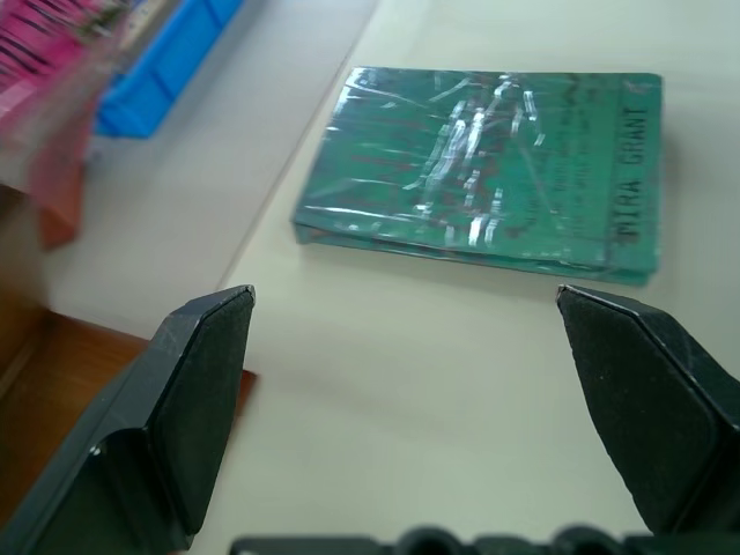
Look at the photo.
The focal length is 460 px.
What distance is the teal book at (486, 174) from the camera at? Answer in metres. 0.32 metres
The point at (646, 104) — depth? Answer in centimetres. 31 centimetres
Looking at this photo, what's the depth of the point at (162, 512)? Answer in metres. 0.07 metres
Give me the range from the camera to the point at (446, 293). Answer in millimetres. 305 millimetres
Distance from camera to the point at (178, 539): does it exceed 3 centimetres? Yes
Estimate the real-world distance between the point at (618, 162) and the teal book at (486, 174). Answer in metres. 0.08 metres
